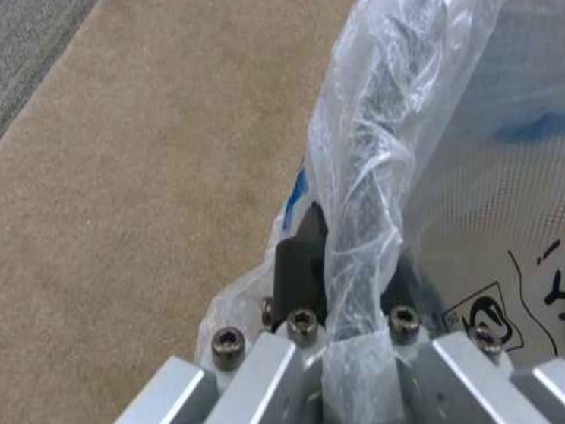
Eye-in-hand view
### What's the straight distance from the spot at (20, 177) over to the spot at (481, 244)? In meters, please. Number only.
0.488

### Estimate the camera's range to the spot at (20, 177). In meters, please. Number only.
0.448

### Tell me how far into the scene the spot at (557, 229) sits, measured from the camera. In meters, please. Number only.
0.198

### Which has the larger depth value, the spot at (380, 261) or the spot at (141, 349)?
spot at (141, 349)

